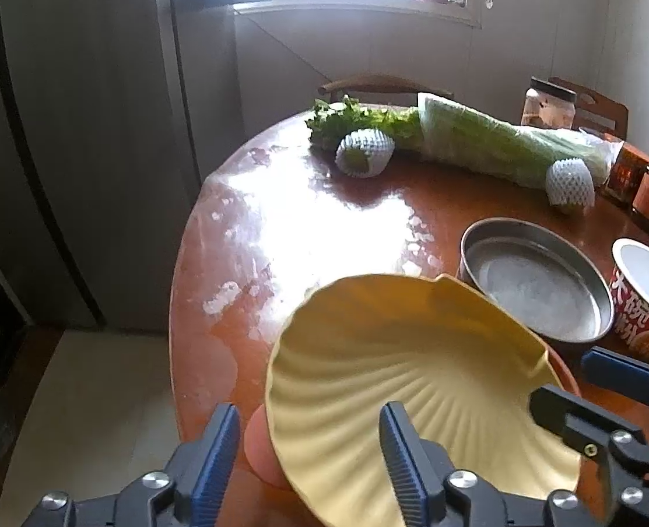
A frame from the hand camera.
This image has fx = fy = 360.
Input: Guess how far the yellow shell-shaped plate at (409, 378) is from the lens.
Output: 16.2 centimetres.
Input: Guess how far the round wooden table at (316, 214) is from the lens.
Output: 32.4 centimetres.
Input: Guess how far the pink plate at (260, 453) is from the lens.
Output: 12.7 centimetres.
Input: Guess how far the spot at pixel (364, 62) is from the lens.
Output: 119.9 centimetres.
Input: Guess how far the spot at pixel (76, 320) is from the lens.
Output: 111.6 centimetres.
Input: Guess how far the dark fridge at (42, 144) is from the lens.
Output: 68.9 centimetres.
